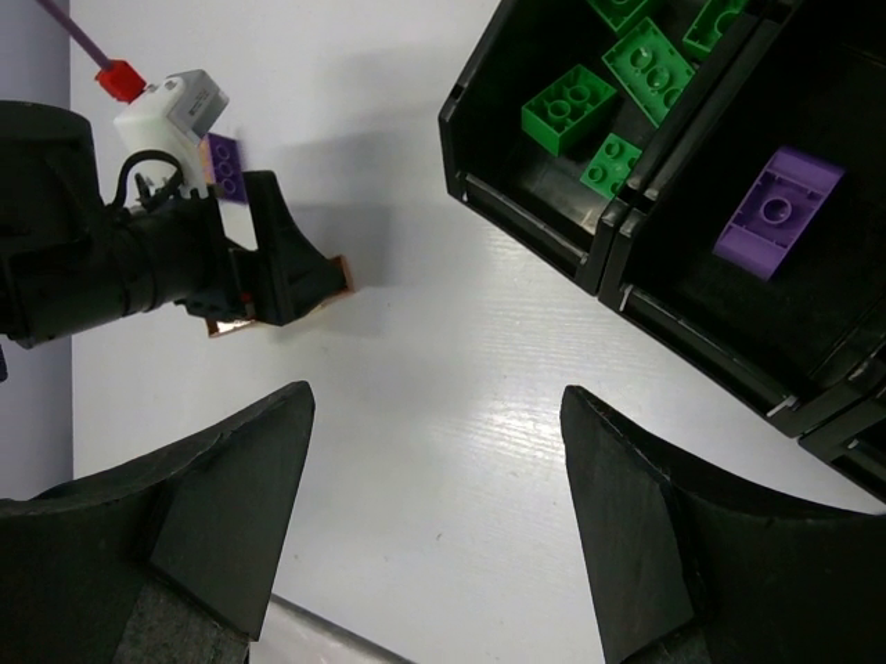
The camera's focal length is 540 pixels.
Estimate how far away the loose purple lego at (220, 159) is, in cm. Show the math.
Actual size: about 6.0 cm
Edges: (217, 135), (227, 200)
Size in the image = sqrt((227 - 217)^2 + (200 - 135)^2) = 66 px
Depth = focal length * actual size / size in the image = 540 * 6.0 / 66 = 49.1 cm
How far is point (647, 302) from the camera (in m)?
0.278
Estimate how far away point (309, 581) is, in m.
0.476
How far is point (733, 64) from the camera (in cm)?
22.4
